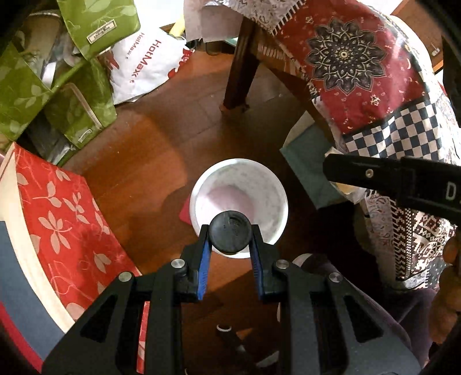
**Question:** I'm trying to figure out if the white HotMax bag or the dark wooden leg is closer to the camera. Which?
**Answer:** dark wooden leg

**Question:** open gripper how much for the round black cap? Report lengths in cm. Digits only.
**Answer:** 2.8

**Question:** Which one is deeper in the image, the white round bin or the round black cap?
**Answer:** white round bin

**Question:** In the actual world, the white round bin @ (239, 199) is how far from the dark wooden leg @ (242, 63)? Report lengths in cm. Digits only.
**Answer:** 35.2

